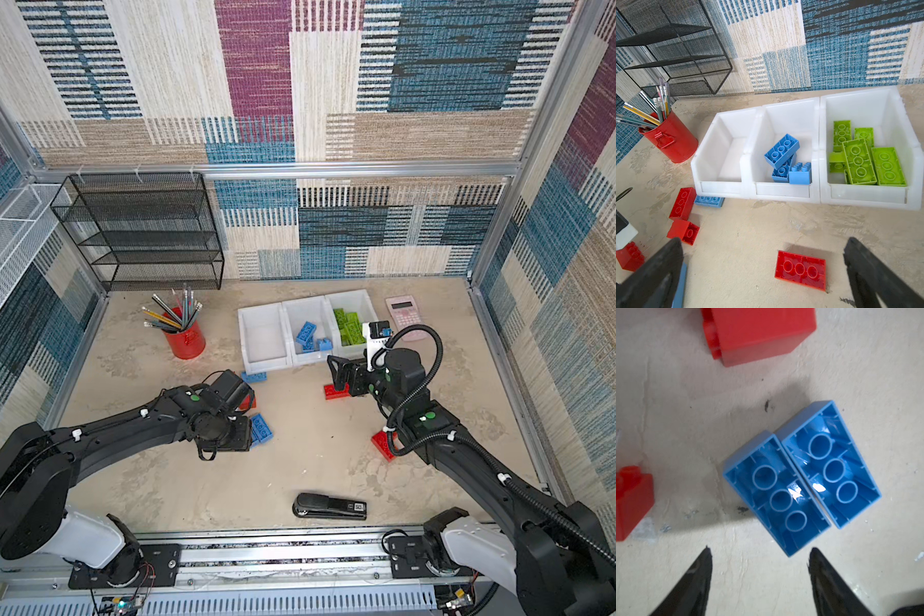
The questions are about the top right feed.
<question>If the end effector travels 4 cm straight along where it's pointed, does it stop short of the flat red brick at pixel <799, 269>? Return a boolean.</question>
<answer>True</answer>
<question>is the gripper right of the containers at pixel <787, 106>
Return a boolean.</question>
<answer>False</answer>
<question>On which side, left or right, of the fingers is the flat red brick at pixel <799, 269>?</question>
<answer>Right.</answer>
